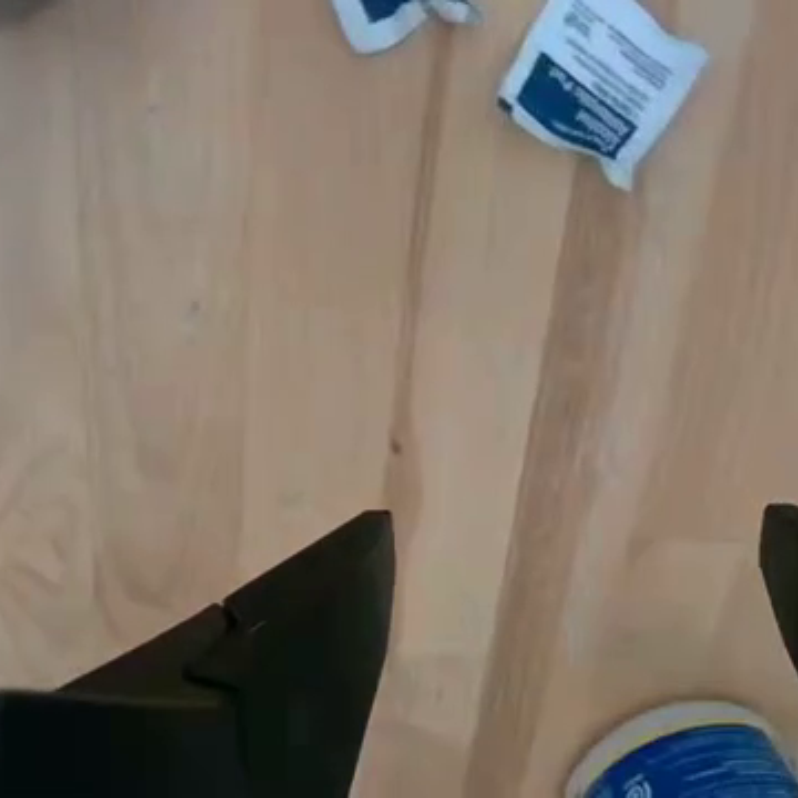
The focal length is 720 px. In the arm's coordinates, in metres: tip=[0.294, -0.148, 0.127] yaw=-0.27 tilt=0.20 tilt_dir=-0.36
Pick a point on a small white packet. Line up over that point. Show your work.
Small white packet: at (601, 76)
Spot straight below the gripper: (460, 325)
Error right in the picture ≈ 0.042 m
Error up in the picture ≈ 0.072 m
Picture right, in the arm's axes = (cos(yaw), sin(yaw)) = (cos(-0.27), sin(-0.27)) = (0.964, -0.267)
Picture up, in the arm's axes = (-sin(yaw), cos(yaw)) = (0.267, 0.964)
Move = error right × picture right + error up × picture up = 0.042 × (0.964, -0.267) + 0.072 × (0.267, 0.964) = (0.060, 0.058) m
Target = tip + move = (0.294, -0.148) + (0.060, 0.058) = (0.354, -0.090) m
Distance to move = √(0.060² + 0.058²) = 0.083 m
Lined up before the move (within 0.02 m)? 0.083 ≥ 0.02, so no
